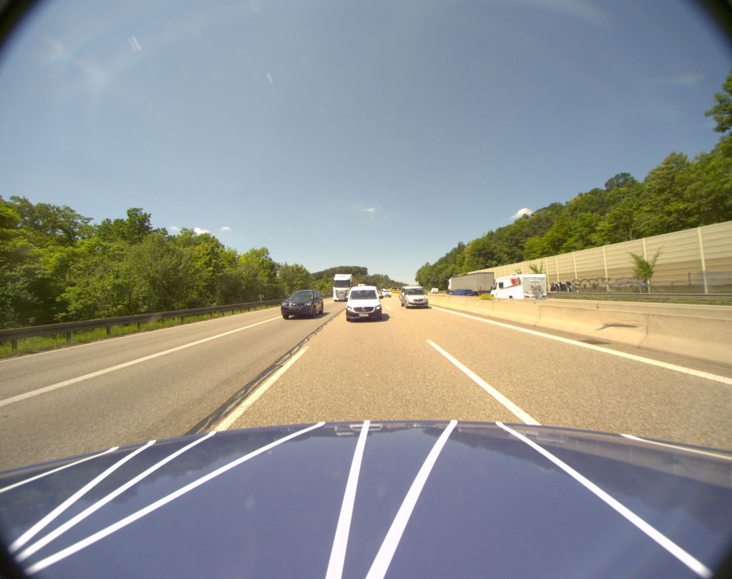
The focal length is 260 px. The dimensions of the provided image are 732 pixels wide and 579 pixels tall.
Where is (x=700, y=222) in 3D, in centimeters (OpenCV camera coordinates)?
(2904, -603, 2240)

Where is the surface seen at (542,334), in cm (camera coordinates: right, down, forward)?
(585, 142, 860)

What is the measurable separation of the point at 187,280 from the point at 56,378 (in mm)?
16647

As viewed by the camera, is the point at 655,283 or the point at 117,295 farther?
the point at 655,283

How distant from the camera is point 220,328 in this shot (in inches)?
483

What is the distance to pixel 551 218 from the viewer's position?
66588 millimetres

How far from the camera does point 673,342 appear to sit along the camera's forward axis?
5.28 m

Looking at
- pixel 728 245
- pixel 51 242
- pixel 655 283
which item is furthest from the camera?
pixel 51 242

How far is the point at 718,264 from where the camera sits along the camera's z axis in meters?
19.5

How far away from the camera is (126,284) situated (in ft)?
61.5

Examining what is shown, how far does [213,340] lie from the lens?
9.27 metres

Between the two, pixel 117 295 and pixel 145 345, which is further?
pixel 117 295

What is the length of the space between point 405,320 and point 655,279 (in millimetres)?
26892

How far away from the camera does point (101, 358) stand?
23.2ft

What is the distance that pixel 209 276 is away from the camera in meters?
23.7

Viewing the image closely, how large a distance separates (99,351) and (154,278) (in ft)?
42.7

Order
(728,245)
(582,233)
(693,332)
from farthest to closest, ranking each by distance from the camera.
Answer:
(582,233) → (728,245) → (693,332)

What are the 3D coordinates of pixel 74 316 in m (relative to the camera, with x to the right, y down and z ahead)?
(-17.83, 1.45, 15.64)

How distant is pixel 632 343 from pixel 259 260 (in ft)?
155

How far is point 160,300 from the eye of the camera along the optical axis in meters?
19.8

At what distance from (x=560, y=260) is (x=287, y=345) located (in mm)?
39946

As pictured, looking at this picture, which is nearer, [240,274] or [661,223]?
[661,223]

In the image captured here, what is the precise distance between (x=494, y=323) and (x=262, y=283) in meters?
34.3
